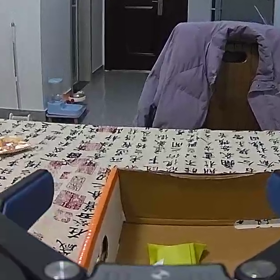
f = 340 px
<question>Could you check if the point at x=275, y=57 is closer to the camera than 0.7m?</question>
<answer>No</answer>
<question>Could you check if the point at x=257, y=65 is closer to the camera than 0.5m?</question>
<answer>No</answer>
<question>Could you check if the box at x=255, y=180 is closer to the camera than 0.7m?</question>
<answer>Yes</answer>
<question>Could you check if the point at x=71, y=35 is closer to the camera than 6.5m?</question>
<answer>Yes</answer>
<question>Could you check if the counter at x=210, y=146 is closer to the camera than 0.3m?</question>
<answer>No</answer>
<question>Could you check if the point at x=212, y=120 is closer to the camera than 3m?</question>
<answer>Yes</answer>
